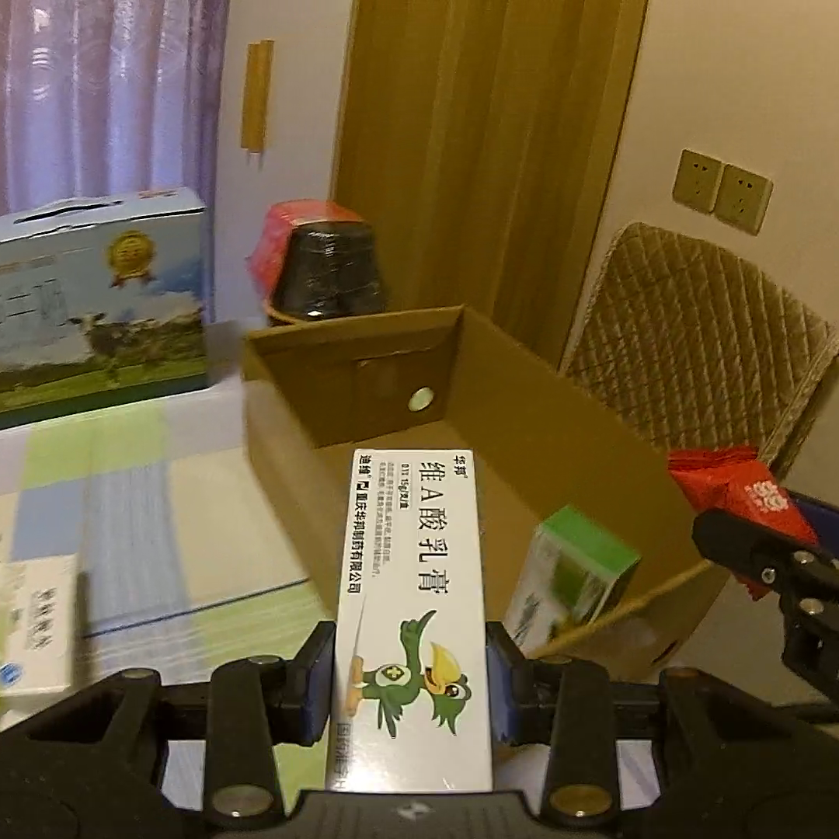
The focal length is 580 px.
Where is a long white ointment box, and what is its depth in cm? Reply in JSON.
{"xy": [413, 590], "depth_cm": 15.0}
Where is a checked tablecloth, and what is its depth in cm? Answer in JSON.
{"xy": [128, 482], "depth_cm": 47.6}
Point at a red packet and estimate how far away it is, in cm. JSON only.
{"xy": [734, 482], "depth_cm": 18.8}
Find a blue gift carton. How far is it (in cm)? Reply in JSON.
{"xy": [74, 303], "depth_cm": 46.6}
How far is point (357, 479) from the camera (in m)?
0.17
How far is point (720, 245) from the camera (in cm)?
73.8
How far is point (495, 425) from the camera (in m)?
0.54
